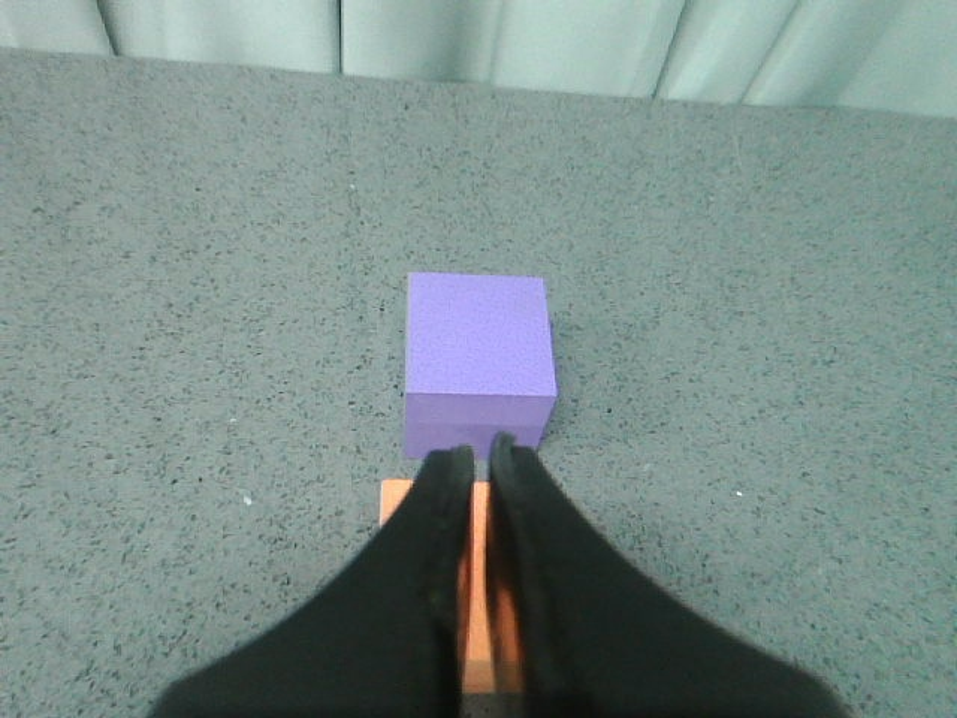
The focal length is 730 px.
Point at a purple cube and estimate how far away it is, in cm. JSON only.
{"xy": [480, 365], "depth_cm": 29.3}
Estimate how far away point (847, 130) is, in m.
0.505
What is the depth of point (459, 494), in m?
0.100
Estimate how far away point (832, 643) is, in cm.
30.4
